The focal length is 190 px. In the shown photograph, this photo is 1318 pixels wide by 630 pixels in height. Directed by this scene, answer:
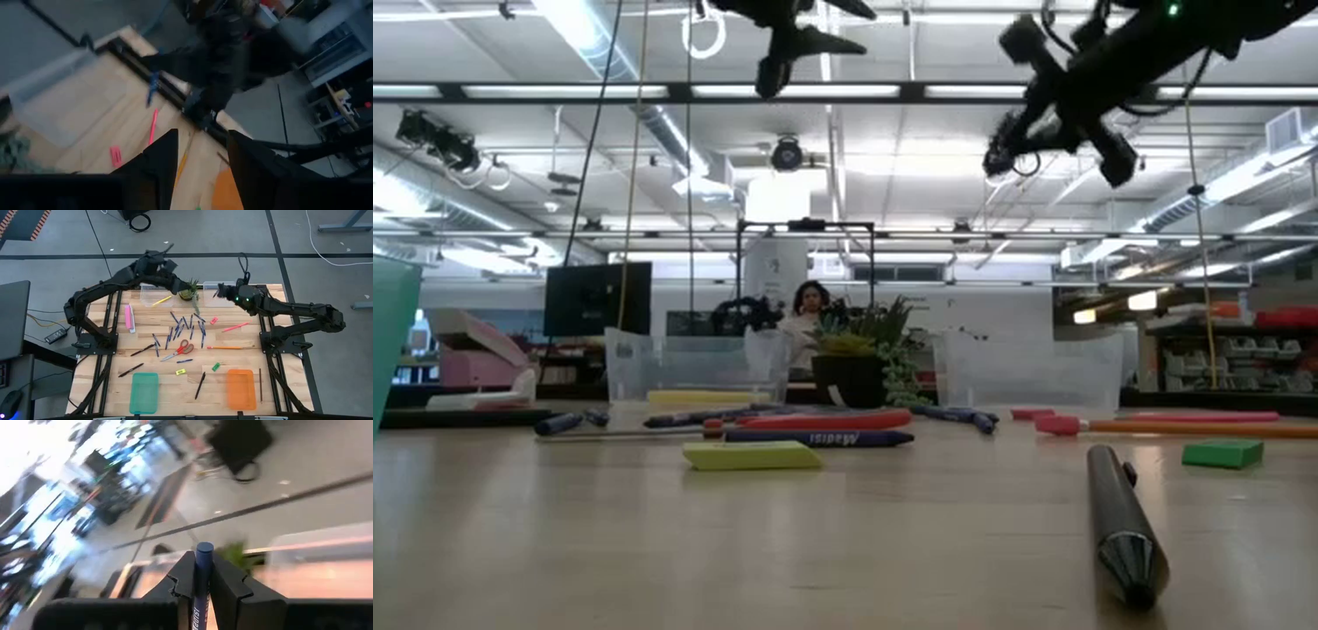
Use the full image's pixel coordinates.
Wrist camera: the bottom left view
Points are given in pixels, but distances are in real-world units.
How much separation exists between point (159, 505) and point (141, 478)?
1.508m

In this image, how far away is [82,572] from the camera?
410.9cm

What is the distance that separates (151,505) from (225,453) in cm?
197.5

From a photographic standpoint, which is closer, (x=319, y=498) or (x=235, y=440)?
(x=319, y=498)

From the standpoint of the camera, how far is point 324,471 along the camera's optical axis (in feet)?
4.992

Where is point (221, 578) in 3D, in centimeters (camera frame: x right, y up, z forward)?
(1.5, -2.1, 7.7)

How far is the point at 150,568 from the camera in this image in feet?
2.100

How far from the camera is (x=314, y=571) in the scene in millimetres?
318

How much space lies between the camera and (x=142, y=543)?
9.569 ft

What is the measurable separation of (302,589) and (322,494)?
1419mm

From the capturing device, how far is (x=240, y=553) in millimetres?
327

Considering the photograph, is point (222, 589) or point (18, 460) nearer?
point (222, 589)

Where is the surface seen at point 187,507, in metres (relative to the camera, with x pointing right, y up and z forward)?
(0.048, 0.262, 2.654)

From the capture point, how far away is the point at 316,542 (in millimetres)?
287

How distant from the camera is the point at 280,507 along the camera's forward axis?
5.202 feet

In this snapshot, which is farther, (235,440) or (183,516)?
(183,516)

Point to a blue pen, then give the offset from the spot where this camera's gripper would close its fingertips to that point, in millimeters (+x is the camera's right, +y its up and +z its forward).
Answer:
(203, 572), offset (-1, -4, -18)

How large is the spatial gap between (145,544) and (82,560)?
2.750 metres
